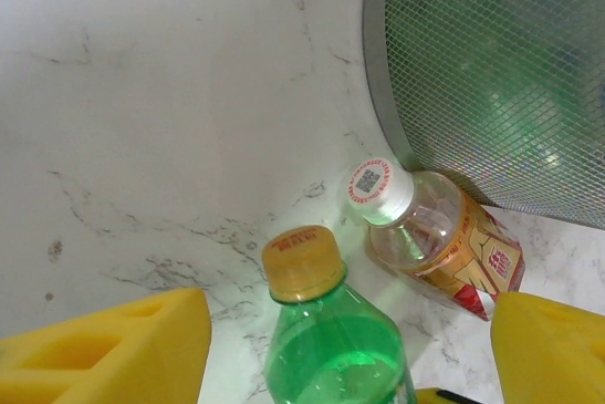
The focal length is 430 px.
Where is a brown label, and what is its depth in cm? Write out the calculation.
Position in the image: (477, 254)
Endpoints: (452, 297), (500, 225)
Size in pixels = sqrt((500 - 452)**2 + (297 - 225)**2) = 87 px
Actual size ~ 5.0 cm
Distance from the camera = focal length * actual size / size in pixels = 430 * 5.0 / 87 = 24.7 cm
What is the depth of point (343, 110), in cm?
23.4
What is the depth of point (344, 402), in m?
0.16
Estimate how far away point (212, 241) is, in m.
0.19
